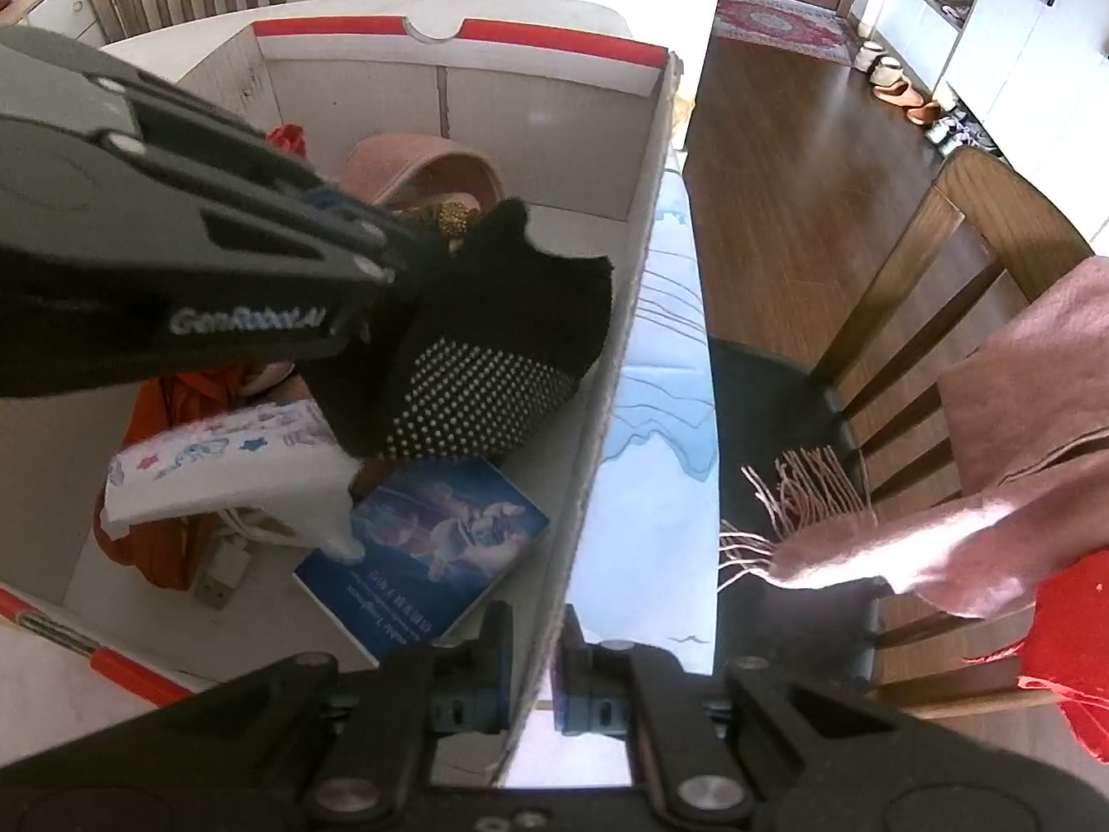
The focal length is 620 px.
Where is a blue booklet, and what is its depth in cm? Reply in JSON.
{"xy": [442, 529], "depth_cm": 19.8}
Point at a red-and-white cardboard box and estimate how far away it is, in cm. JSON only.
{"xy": [570, 115], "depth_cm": 25.3}
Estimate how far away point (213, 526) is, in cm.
20.7
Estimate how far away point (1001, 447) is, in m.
0.377
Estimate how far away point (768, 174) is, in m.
1.443
